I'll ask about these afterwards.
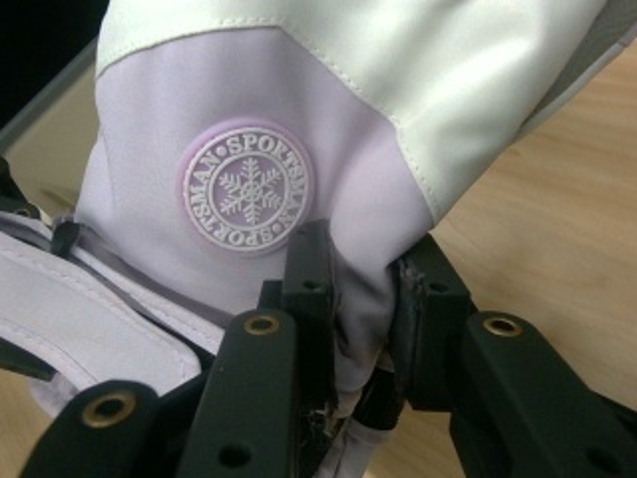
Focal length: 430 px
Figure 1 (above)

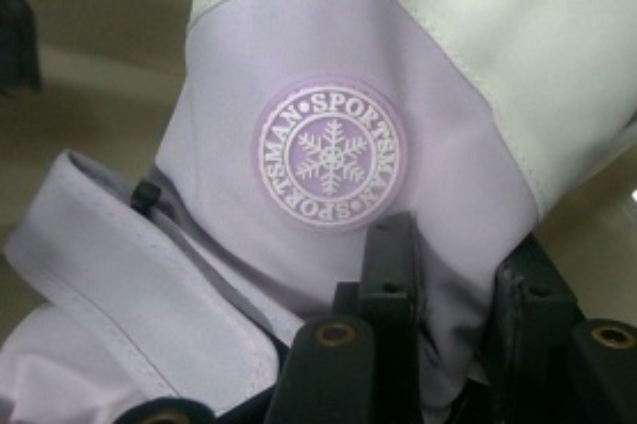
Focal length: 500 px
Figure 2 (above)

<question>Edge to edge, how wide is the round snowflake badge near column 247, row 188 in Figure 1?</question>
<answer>0.023 m</answer>
